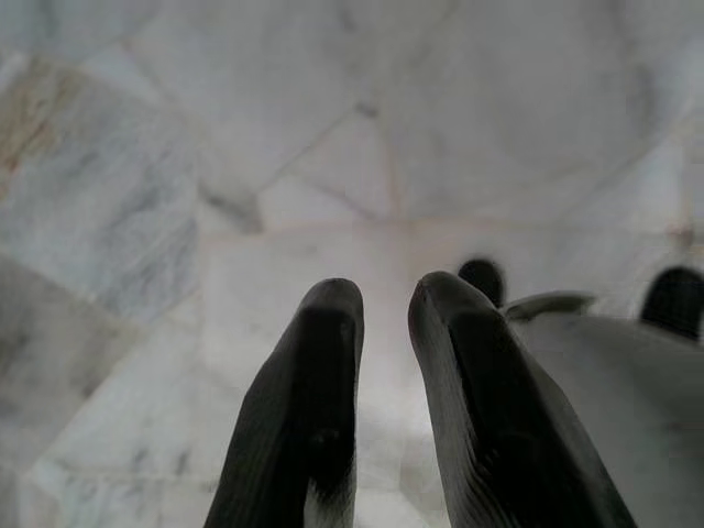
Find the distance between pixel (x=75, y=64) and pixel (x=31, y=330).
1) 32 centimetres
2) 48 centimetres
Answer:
2) 48 centimetres
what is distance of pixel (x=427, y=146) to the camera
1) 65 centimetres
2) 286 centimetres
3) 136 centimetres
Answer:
1) 65 centimetres
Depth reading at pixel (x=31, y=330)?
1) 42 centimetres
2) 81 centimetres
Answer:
2) 81 centimetres
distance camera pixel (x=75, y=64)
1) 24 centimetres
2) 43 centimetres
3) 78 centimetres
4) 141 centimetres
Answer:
3) 78 centimetres
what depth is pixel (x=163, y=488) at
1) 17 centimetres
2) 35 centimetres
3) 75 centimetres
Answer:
3) 75 centimetres
